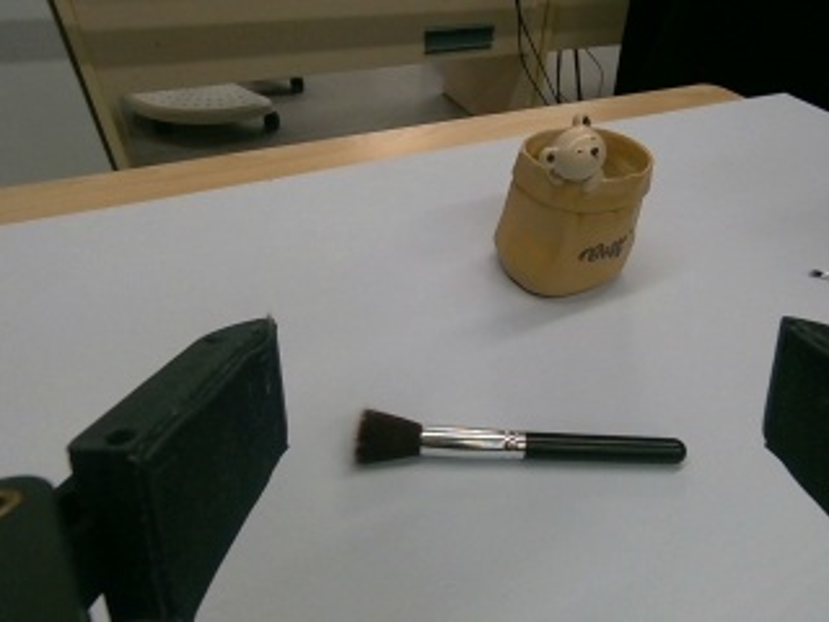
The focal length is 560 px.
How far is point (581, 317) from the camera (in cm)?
32.7
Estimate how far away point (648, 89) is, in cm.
152.7
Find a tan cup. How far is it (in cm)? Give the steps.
Position in the image: (563, 239)
Edge pixels: (508, 195), (633, 229)
Span in pixels = √((633 − 508)² + (229 − 195)²) = 130 px
Actual span ≈ 7.4 cm
Distance = focal length × actual span ÷ span in pixels = 560 × 7.4 ÷ 130 = 31.9 cm
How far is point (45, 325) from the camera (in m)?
0.293
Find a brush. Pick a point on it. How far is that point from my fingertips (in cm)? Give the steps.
Where the fingertips would meet: pixel (515, 348), depth ≈ 11.4 cm
Brush: pixel (392, 439), depth ≈ 24.2 cm
Ahead = object depth − fingertip depth = 24.2 − 11.4 = 12.8 cm
Right of the fingertips ≈ -4.2 cm
Down from the fingertips ≈ 4.7 cm
Total distance = √(ahead² + right² + down²) = √(12.8² + (-4.2)² + 4.7²) = 14.3 cm
